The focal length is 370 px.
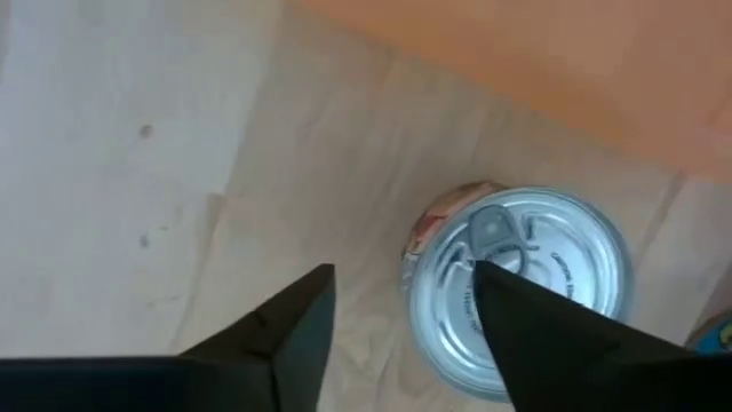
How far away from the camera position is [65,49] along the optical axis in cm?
13.9

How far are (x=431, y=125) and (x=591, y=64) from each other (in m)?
0.07

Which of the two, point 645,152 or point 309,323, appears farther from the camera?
point 645,152

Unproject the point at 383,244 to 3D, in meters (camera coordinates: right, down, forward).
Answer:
(0.006, 0.015, 0.163)

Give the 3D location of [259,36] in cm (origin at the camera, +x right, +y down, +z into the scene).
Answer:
(-4.3, -6.7, 14.3)

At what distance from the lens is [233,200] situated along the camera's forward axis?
0.15 meters

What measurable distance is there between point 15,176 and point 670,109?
0.900 feet

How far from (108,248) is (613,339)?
6.99 inches

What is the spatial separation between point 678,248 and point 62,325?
0.28m

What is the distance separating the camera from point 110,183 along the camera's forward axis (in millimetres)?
150

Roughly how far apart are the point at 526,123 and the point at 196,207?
0.471ft

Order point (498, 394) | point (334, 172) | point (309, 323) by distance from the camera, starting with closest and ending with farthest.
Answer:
point (309, 323)
point (498, 394)
point (334, 172)

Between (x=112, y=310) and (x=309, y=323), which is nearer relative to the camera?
(x=309, y=323)

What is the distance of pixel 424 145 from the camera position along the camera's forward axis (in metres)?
0.15

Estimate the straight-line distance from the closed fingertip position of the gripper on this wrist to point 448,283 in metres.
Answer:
0.02

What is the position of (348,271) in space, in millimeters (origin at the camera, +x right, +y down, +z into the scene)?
(-9, 27, 164)

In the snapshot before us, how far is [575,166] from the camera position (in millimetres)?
162

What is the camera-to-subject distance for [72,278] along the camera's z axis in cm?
15.6

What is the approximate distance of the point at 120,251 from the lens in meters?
0.15

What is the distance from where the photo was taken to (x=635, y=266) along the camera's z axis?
173 mm

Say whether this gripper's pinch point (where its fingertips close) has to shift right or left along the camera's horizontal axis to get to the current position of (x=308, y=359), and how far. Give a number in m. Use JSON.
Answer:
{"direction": "left", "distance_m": 0.023}

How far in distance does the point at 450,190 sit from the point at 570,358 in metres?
0.10

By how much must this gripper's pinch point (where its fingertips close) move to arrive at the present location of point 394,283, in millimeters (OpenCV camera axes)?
(1, 14, 58)

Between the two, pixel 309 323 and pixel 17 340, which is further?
pixel 17 340

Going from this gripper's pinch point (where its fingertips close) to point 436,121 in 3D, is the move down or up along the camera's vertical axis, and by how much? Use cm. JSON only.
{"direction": "up", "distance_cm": 5.6}

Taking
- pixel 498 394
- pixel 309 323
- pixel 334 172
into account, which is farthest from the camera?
pixel 334 172

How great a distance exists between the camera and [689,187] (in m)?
0.17
